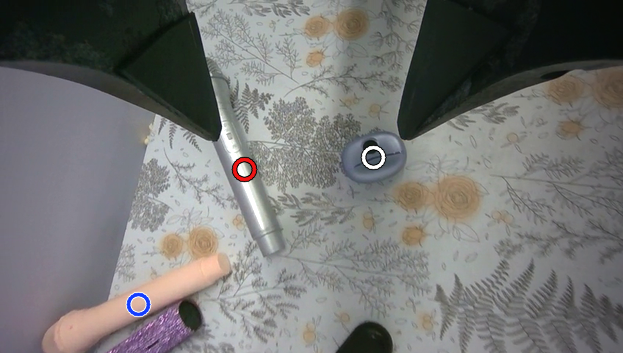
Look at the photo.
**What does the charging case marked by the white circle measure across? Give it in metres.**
~0.064 metres.

